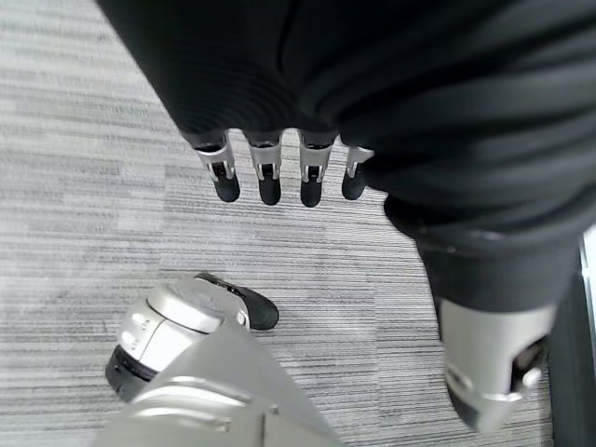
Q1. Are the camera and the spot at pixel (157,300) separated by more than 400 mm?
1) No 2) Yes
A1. 1)

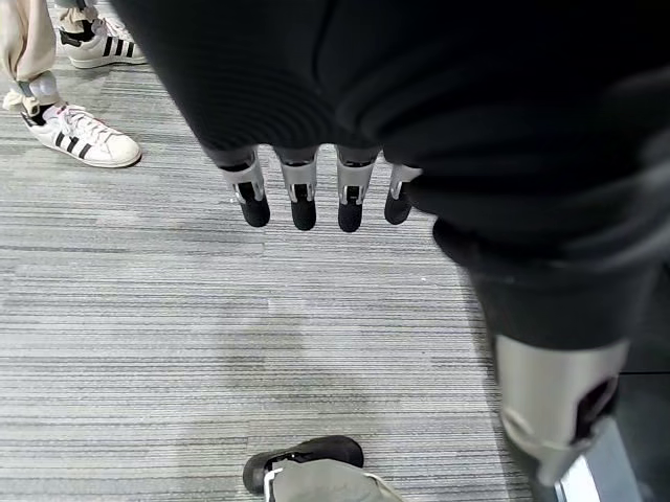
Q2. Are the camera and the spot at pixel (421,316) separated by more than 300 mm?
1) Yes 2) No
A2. 1)

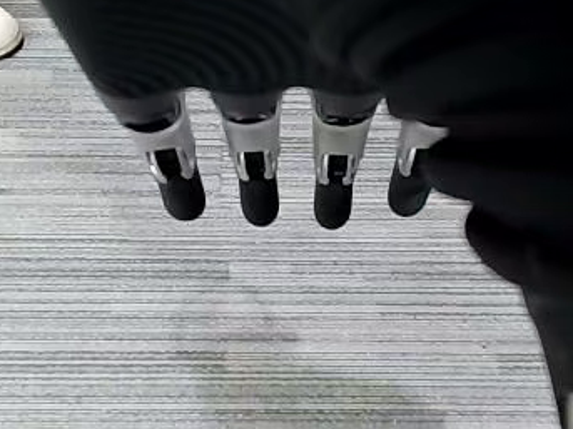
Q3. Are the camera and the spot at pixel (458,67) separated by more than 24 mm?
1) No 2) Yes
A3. 2)

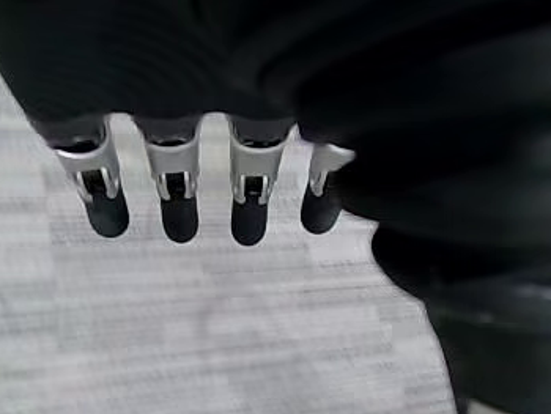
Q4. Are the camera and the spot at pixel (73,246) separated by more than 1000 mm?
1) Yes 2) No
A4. 2)

